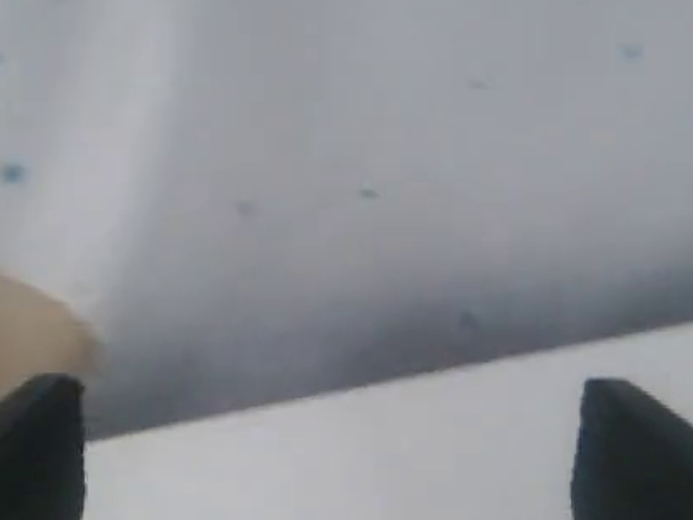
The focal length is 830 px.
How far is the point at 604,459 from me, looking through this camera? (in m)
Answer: 0.111 meters.
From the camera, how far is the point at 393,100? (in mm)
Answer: 431 millimeters.
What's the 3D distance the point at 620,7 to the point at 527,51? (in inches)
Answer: 2.1 inches.
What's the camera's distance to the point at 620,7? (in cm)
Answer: 43.6 centimeters.
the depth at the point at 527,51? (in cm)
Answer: 43.5 centimeters.
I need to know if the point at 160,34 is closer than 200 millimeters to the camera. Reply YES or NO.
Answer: NO.
